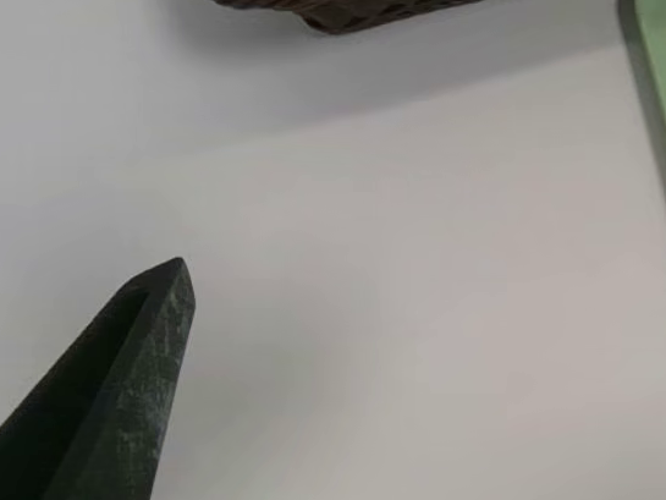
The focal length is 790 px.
What's the camera's distance to the spot at pixel (358, 287)?
(A) 0.256m (B) 0.662m (C) 0.412m

C

distance from camera to the spot at pixel (54, 416)?
(A) 0.031m (B) 0.053m (C) 0.158m (D) 0.092m

D

Depth estimate for the spot at pixel (541, 413), please.
(A) 0.174m (B) 0.531m (C) 0.252m (D) 0.366m

D

Camera-to-spot at pixel (422, 416) range?
(A) 2.123m (B) 0.677m (C) 0.382m (D) 1.199m

C

camera to the spot at pixel (367, 263) distance pls
(A) 0.233m (B) 0.414m (C) 0.131m (D) 0.074m

B

What depth would a depth sensor at the camera report for the spot at pixel (574, 438)?
(A) 0.358m (B) 0.232m

A

